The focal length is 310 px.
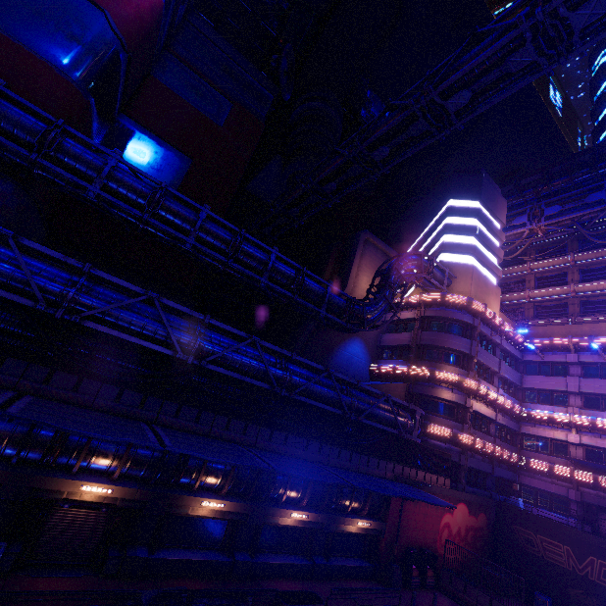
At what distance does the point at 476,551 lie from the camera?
25471 millimetres

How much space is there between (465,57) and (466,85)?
1.15 m

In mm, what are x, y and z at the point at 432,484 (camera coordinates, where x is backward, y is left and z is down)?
(-23357, -9632, 13450)

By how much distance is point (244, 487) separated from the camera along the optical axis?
52.9 feet

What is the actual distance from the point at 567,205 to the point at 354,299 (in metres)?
35.5

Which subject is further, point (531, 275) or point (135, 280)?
point (531, 275)

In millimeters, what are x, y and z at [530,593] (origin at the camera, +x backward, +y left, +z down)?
(-24000, -17297, 22024)

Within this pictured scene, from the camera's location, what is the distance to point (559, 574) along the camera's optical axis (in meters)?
23.2

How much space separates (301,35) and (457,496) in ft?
216

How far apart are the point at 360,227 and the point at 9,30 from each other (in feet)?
178

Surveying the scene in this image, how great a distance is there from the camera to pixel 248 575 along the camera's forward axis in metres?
15.4

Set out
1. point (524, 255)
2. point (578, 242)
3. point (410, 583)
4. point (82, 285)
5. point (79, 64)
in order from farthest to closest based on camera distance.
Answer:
point (524, 255), point (578, 242), point (410, 583), point (79, 64), point (82, 285)

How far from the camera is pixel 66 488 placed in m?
11.9

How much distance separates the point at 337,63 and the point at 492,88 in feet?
150

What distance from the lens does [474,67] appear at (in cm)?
1421

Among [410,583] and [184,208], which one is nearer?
[184,208]

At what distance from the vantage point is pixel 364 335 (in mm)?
34367

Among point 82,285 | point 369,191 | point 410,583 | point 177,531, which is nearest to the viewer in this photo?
point 82,285

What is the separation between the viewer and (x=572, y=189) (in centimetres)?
4111

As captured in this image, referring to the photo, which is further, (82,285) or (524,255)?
(524,255)

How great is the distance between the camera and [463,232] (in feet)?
115

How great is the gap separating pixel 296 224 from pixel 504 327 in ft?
79.1

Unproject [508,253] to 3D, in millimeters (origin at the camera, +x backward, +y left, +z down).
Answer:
(-50149, -33018, -7968)
